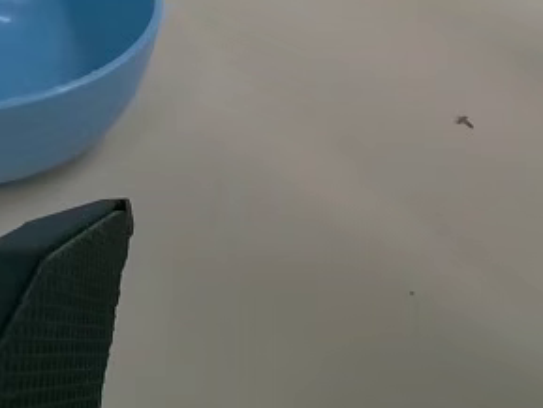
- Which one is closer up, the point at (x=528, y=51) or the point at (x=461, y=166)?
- The point at (x=461, y=166)
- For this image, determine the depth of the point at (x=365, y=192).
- 27.4 cm
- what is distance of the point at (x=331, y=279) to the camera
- 24.4 cm
